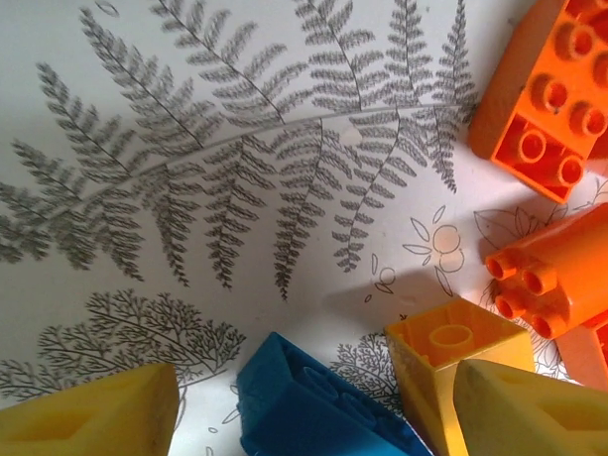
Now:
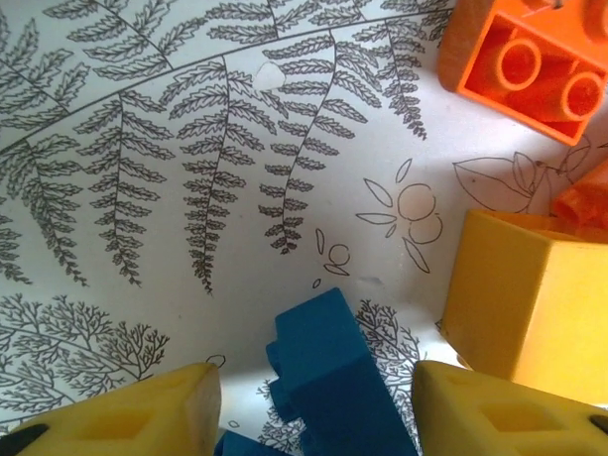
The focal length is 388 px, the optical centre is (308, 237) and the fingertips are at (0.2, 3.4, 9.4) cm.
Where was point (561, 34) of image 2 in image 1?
[557, 130]
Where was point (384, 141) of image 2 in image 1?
[427, 191]
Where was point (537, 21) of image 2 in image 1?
[542, 120]
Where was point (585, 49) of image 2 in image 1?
[571, 141]
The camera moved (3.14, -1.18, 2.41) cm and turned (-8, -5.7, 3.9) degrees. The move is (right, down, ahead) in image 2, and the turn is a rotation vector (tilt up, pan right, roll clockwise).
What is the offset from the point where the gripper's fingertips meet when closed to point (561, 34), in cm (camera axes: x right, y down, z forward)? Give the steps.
In image 1: (557, 130)
Lens distortion: small
With the camera's turn undone = (557, 130) rotated by (8, 5.7, -3.9) degrees = (621, 37)
Parallax in x = 621 - 561 = 60 px
Pixels from centre = 621 - 308 = 313 px
Depth = (focal length × move right - pixels from centre × move ahead) / parallax = (388 × 3.14 - 313 × 2.41) / 60 = (1218.32 - 754.33) / 60 = 463.99 / 60 = 7.7 cm
Right of the camera = (x - centre x) × depth / focal length = (561 - 308) × 7.7 / 388 = 5.0 cm
Down from the camera = (y - centre y) × depth / focal length = (34 - 237) × 7.7 / 388 = -4.0 cm
Offset = (right, down, depth) - fingertips = (5.0, -4.0, 7.7) - (0.2, 3.4, 9.4) = (4.8, -7.4, -1.7) cm
Between the fingers? no
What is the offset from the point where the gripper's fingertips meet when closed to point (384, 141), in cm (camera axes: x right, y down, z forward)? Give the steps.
In image 1: (427, 191)
Lens distortion: small
With the camera's turn undone = (427, 191) rotated by (8, 5.7, -3.9) degrees = (469, 122)
Parallax in x = 469 - 384 = 85 px
Pixels from centre = 469 - 308 = 161 px
Depth = (focal length × move right - pixels from centre × move ahead) / parallax = (388 × 3.14 - 161 × 2.41) / 85 = (1218.32 - 388.01) / 85 = 830.31 / 85 = 9.8 cm
Right of the camera = (x - centre x) × depth / focal length = (384 - 308) × 9.8 / 388 = 1.9 cm
Down from the camera = (y - centre y) × depth / focal length = (141 - 237) × 9.8 / 388 = -2.4 cm
Offset = (right, down, depth) - fingertips = (1.9, -2.4, 9.8) - (0.2, 3.4, 9.4) = (1.7, -5.8, 0.4) cm
Between the fingers? no
